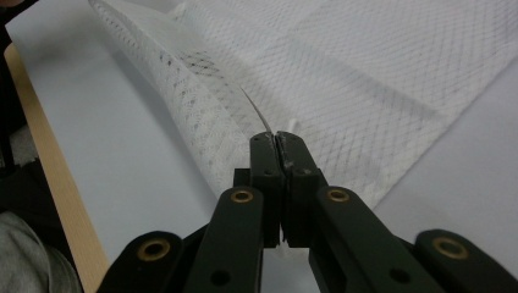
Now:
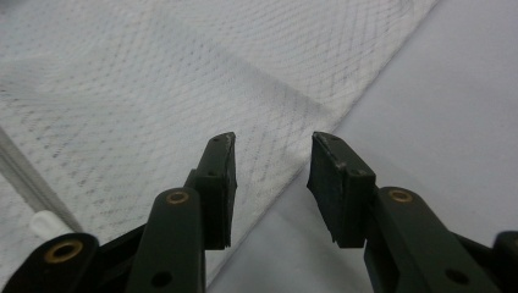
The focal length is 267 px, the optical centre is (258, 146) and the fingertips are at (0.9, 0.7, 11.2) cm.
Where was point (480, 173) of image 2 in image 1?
out of view
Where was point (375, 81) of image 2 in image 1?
[481, 96]
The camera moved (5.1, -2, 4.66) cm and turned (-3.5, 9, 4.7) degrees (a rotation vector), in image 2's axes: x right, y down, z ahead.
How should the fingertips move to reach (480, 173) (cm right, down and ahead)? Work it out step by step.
Same point in image 1: out of view, so can't triangulate
Estimated depth: about 11.2 cm
Right of the camera = (x - centre x) * depth / focal length = (480 - 258) * 11.2 / 267 = 9.3 cm
Down from the camera = (y - centre y) * depth / focal length = (173 - 146) * 11.2 / 267 = 1.1 cm
From the fingertips = (right, down, depth) - fingertips = (9.3, 1.1, 11.2) - (0.9, 0.7, 11.2) = (8.4, 0.4, 0.0) cm
Between the fingers? no
